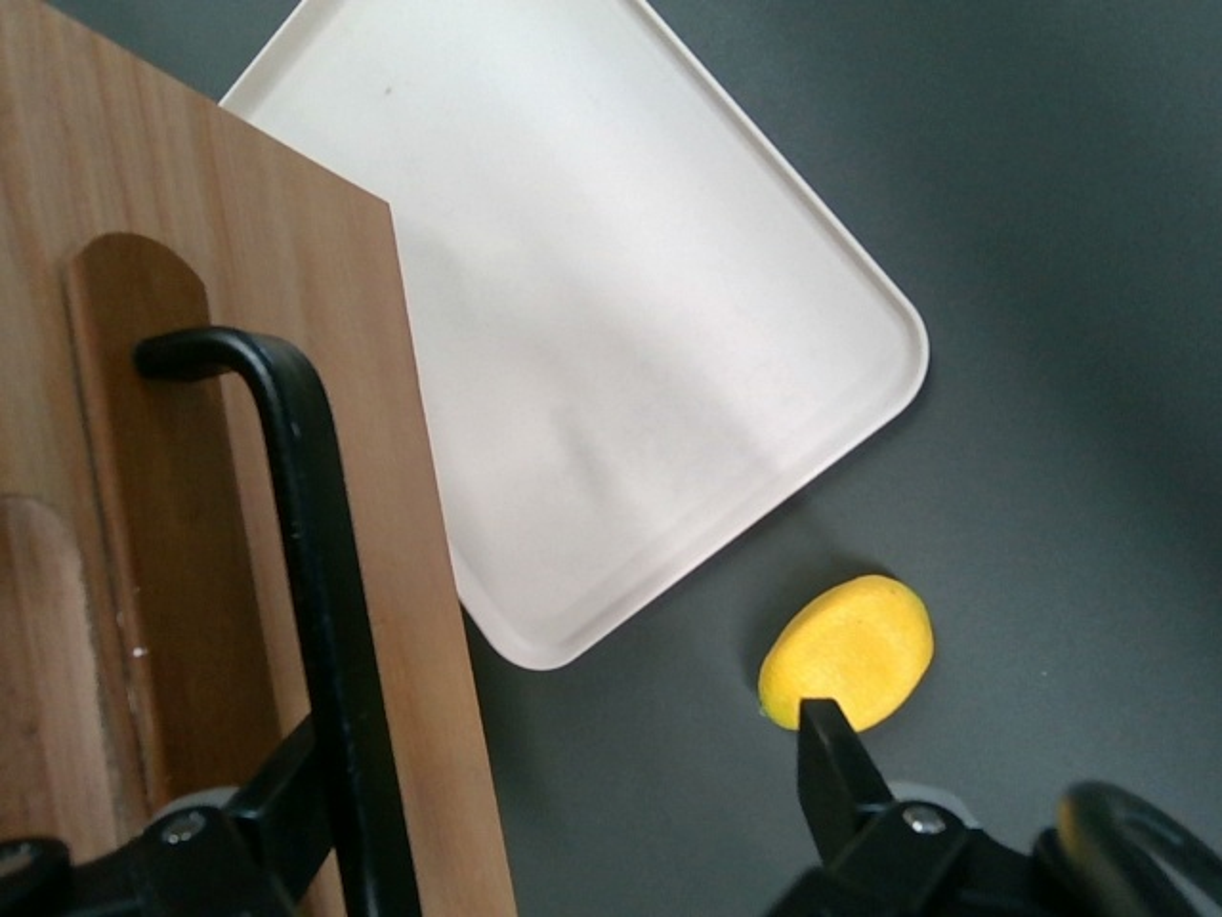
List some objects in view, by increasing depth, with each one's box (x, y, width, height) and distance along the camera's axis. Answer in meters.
1. wooden cabinet door: [0, 0, 514, 917], 0.130 m
2. yellow mango: [758, 575, 176, 157], 0.310 m
3. white plastic tray: [223, 0, 705, 669], 0.370 m

